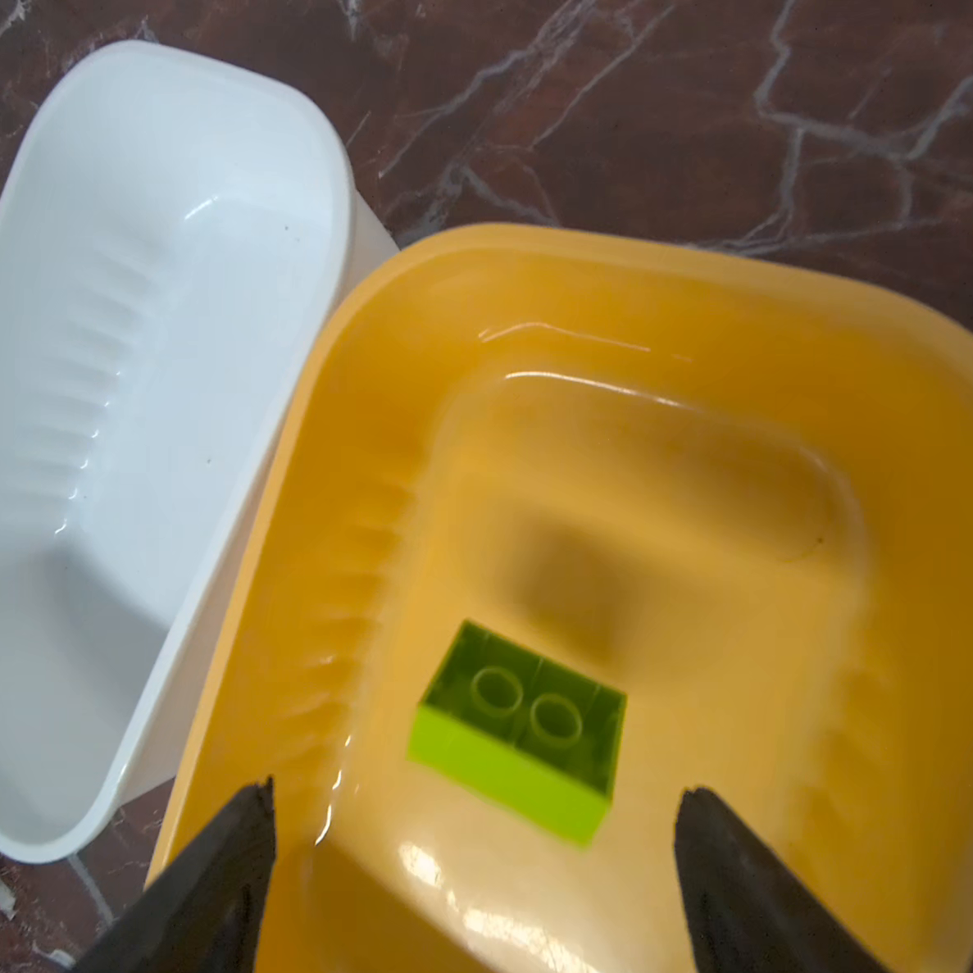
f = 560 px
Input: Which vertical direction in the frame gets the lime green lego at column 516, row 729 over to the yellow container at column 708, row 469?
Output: up
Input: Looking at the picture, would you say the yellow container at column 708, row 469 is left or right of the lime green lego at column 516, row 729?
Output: right
